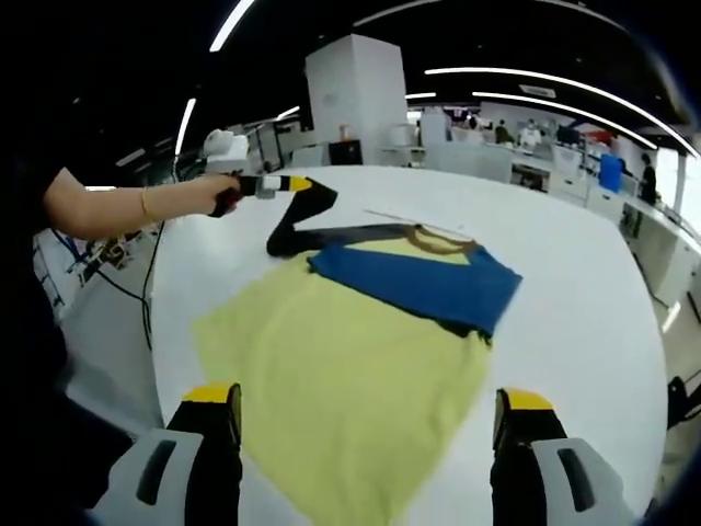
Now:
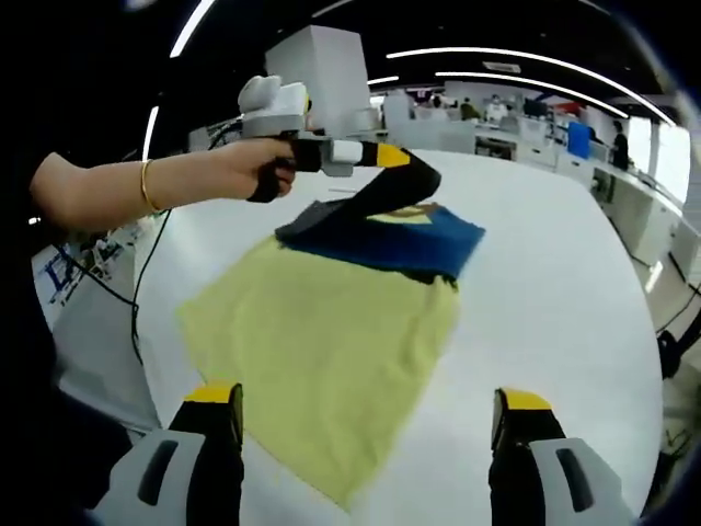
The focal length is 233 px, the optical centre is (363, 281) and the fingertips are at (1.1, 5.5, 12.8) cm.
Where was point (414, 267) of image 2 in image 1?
[450, 318]
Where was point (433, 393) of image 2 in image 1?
[455, 454]
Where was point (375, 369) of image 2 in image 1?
[399, 423]
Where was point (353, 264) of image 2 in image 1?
[386, 304]
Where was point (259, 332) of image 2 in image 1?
[279, 364]
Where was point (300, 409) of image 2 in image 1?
[319, 455]
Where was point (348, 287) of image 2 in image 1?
[379, 328]
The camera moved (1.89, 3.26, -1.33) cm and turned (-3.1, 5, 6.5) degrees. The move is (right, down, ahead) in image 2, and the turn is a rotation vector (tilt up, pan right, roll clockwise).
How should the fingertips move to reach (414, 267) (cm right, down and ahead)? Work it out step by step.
Match in image 1: (450, 318)
Lens distortion: small
Corrected for the turn = (450, 318) rotated by (3.1, -5, -6.5) degrees = (430, 296)
Shift in y = 296 - 267 = 29 px
Pixels from centre = 296 - 281 = 15 px
Depth = (focal length * move down - pixels from centre * move ahead) / shift = (233 * 3.26 - 15 * (-1.33)) / 29 = (759.58 - (-19.95)) / 29 = 779.53 / 29 = 26.9 cm
Right of the camera ≈ 6.1 cm
Down from the camera ≈ -1.6 cm
From the fingertips = (right, down, depth) - fingertips = (6.1, -1.6, 26.9) - (1.1, 5.5, 12.8) = (5.0, -7.1, 14.1) cm
Between the fingers? no
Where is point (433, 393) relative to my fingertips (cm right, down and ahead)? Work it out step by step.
Match in image 1: (455, 454)
Lens distortion: too large to triangulate
Estimated depth ≈ 16.1 cm
Right of the camera ≈ 5.5 cm
Down from the camera ≈ 8.8 cm
From the fingertips = (right, down, depth) - fingertips = (5.5, 8.8, 16.1) - (1.1, 5.5, 12.8) = (4.4, 3.3, 3.3) cm
Between the fingers? no
